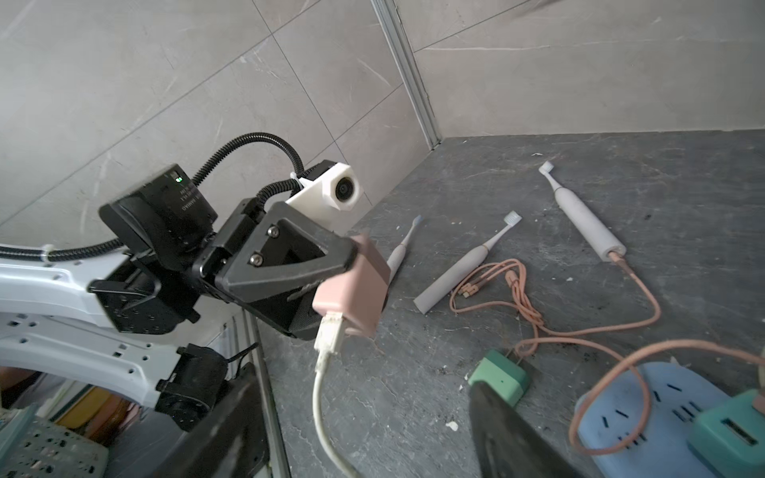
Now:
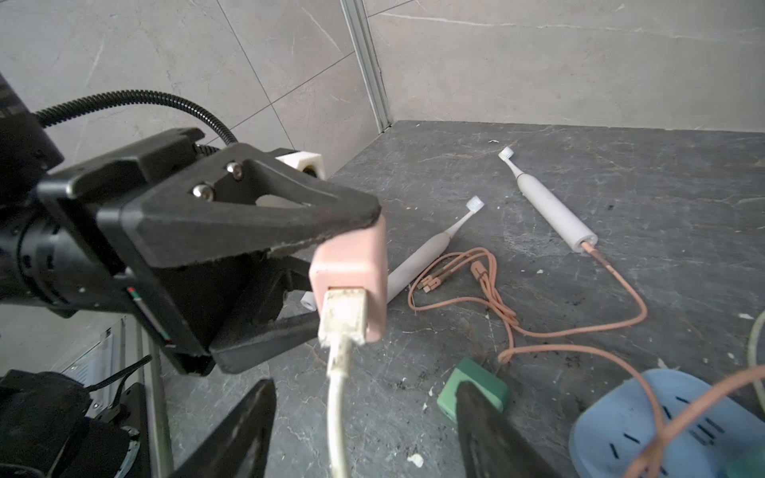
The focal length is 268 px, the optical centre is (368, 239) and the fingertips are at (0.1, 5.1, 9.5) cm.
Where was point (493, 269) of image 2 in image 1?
[523, 278]
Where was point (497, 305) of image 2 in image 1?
[524, 309]
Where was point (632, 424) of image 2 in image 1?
[624, 403]
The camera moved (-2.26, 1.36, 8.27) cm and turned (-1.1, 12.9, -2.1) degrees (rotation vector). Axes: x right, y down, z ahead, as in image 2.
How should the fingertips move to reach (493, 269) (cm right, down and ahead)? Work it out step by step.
Same point in image 1: (523, 278)
Lens distortion: small
Corrected for the turn = (523, 278) rotated by (1.1, -12.9, 2.1) degrees = (449, 273)
Shift in x = 449 - 493 = -44 px
Pixels from centre = 449 - 368 = 81 px
Depth = (focal length × move right - pixels from centre × move ahead) / shift = (268 × (-2.26) - 81 × 8.27) / (-44) = (-605.68 - 669.87) / (-44) = -1275.55 / (-44) = 29.0 cm
Right of the camera ≈ 13.6 cm
Down from the camera ≈ 3.0 cm
From the fingertips = (right, down, depth) - fingertips = (13.6, 3.0, 29.0) - (0.1, 5.1, 9.5) = (13.5, -2.1, 19.5) cm
Between the fingers? no
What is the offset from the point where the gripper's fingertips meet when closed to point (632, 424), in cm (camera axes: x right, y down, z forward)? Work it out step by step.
Same point in image 1: (624, 403)
Lens distortion: small
Corrected for the turn = (624, 403) rotated by (1.1, -12.9, 2.1) degrees = (521, 378)
Shift in x = 521 - 632 = -111 px
Pixels from centre = 521 - 368 = 153 px
Depth = (focal length × move right - pixels from centre × move ahead) / shift = (268 × (-2.26) - 153 × 8.27) / (-111) = (-605.68 - 1265.31) / (-111) = -1870.99 / (-111) = 16.9 cm
Right of the camera ≈ 16.7 cm
Down from the camera ≈ 10.9 cm
From the fingertips = (right, down, depth) - fingertips = (16.7, 10.9, 16.9) - (0.1, 5.1, 9.5) = (16.6, 5.8, 7.4) cm
Between the fingers? no
